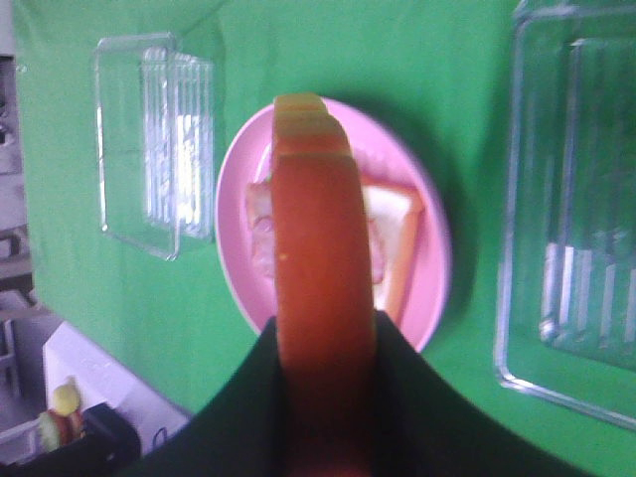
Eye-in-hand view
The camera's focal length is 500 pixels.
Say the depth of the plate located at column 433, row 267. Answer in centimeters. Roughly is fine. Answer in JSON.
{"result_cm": 32}
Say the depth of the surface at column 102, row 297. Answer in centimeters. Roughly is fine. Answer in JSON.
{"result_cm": 65}
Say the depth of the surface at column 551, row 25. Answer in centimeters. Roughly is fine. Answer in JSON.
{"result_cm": 26}
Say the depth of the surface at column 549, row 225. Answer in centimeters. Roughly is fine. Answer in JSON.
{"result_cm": 28}
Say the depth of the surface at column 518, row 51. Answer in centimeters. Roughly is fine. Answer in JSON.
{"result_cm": 27}
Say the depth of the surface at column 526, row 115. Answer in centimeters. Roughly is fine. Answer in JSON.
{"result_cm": 28}
